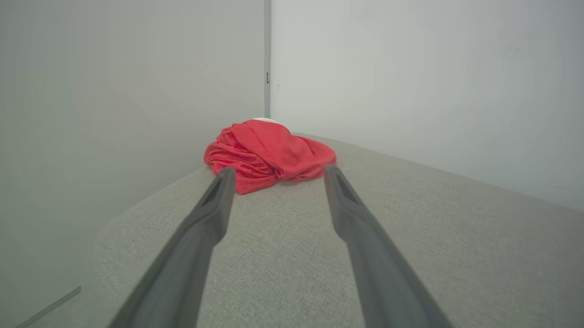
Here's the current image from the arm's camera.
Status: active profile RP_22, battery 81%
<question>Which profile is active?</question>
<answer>RP_22</answer>
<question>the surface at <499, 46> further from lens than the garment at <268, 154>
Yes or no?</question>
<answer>Yes</answer>
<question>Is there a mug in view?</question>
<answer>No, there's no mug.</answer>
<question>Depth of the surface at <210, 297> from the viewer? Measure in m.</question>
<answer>0.222m</answer>
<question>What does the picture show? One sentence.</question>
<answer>A bunched-up red cloth lies on a grey surface near pale walls, with two gripper fingers in the foreground.</answer>
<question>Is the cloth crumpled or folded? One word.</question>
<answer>Crumpled</answer>
